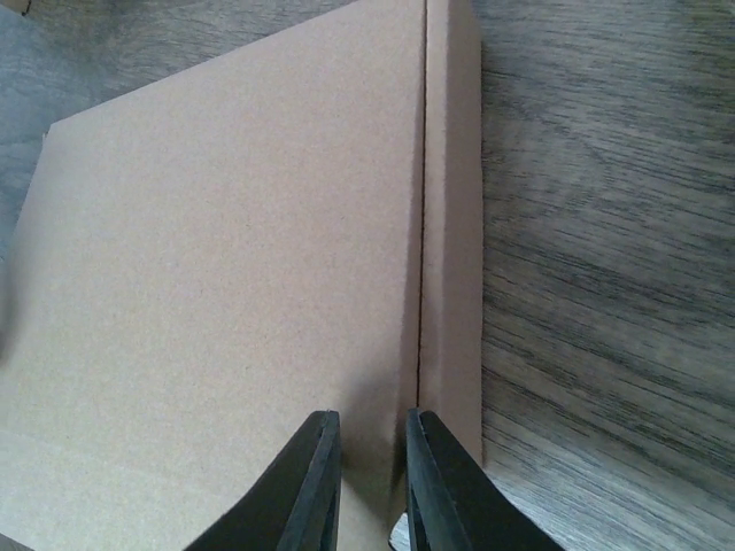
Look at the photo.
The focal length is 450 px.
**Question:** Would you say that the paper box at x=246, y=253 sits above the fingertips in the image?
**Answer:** yes

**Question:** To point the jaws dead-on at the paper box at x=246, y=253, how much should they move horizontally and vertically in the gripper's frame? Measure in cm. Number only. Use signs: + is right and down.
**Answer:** -3.4, -2.5

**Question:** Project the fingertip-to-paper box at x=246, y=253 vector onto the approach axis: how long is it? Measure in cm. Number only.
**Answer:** 4.1

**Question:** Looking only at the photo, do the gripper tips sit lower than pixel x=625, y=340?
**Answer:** yes

